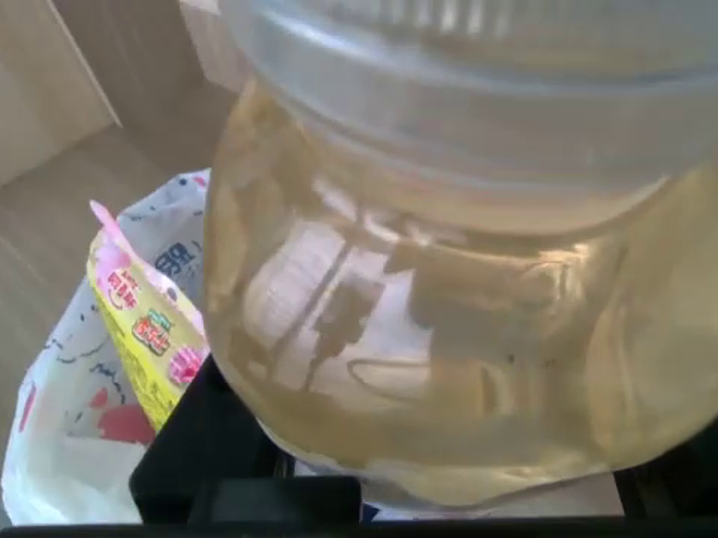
camera-to-surface at 42,154 distance: 61.9 centimeters
the surface at 187,26 camera range: 62.9 centimeters
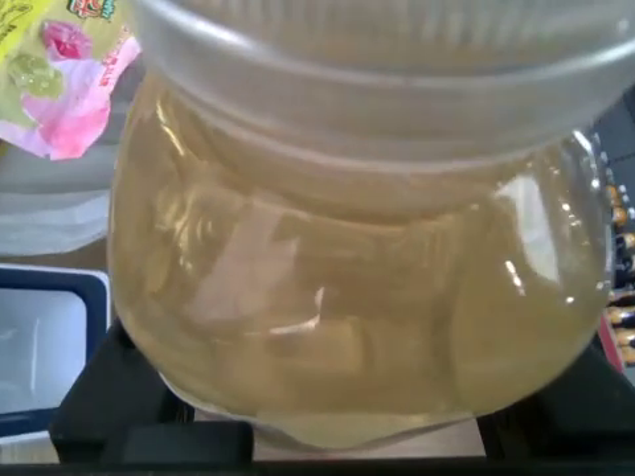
camera-to-surface at 65,238 distance: 30.6 centimeters
the surface at 45,294 camera range: 23.4 centimeters
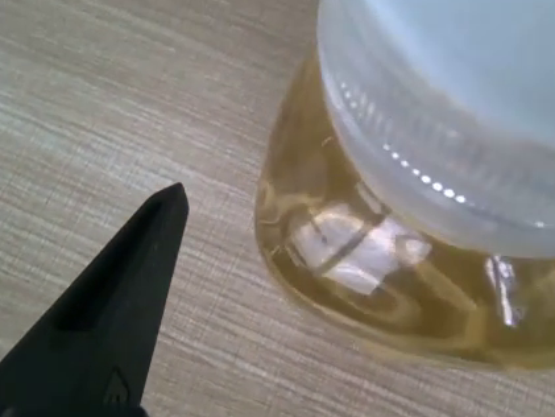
camera-to-surface at 259,120 distance: 22.9 centimeters
the surface at 202,366 camera range: 19.7 centimeters
